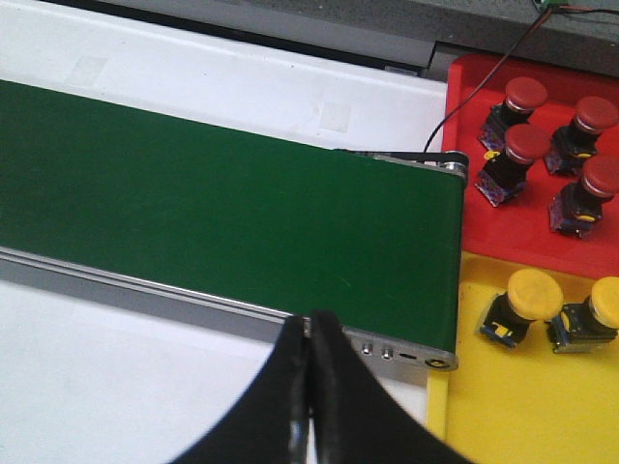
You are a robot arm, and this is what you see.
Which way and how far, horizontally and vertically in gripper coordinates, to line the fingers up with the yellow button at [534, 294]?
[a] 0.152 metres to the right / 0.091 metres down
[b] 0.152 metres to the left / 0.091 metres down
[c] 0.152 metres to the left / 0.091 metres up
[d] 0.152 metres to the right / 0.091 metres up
[a]
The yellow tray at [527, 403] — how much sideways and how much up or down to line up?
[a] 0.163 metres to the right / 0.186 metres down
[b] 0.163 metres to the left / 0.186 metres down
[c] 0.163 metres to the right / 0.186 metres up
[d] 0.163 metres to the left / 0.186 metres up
[a]
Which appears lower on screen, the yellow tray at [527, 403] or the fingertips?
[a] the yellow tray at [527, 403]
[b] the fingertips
[a]
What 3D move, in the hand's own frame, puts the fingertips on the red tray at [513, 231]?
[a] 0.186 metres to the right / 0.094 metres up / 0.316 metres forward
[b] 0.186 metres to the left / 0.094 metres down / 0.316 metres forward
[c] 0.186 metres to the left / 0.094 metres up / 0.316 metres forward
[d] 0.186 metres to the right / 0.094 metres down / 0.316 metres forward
[d]
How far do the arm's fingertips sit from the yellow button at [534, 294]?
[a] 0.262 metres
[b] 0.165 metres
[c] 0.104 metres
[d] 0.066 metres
[a]
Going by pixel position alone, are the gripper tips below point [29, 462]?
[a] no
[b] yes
[a]
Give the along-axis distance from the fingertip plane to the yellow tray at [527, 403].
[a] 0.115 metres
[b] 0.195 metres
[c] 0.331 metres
[b]
